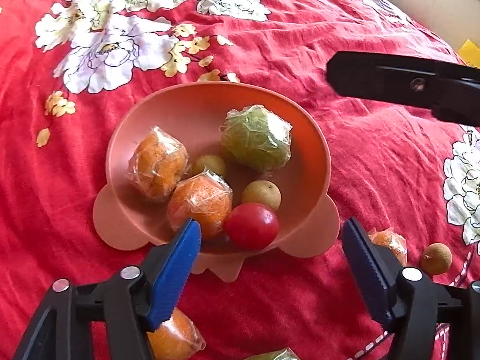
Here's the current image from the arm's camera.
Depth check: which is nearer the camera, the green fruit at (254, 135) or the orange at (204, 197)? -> orange
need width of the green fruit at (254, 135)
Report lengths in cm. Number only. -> 5.0
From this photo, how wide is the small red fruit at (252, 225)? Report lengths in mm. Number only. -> 28
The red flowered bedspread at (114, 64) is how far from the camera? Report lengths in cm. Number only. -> 21.1
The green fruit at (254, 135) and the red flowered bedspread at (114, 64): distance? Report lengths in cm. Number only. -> 17.5
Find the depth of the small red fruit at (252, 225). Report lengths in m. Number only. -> 0.138
